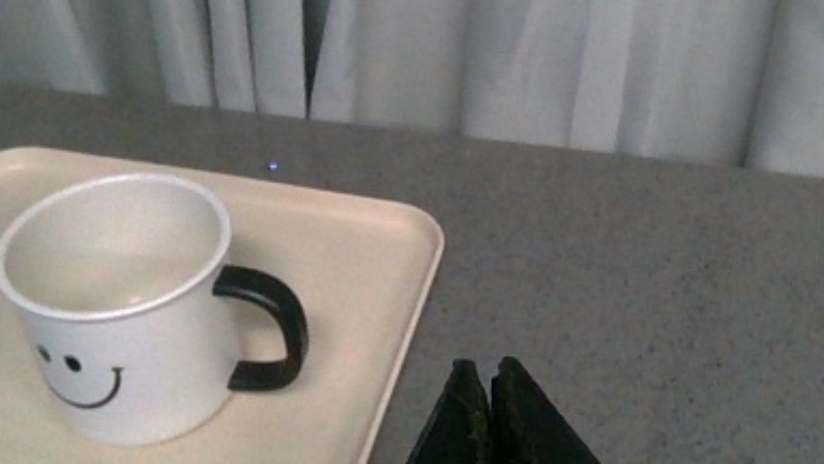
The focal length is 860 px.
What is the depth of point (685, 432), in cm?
38.4
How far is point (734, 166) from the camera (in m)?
0.595
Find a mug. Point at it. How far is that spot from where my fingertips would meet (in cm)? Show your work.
Where the fingertips would meet: pixel (486, 385), depth ≈ 10.0 cm
Mug: pixel (114, 278), depth ≈ 39.8 cm
Ahead = object depth - fingertip depth = 39.8 - 10.0 = 29.8 cm
Right of the fingertips ≈ -15.0 cm
Down from the fingertips ≈ 1.7 cm
Straight-line distance = √(ahead² + right² + down²) = √(29.8² + (-15.0)² + 1.7²) = 33.4 cm
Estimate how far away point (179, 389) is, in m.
0.358
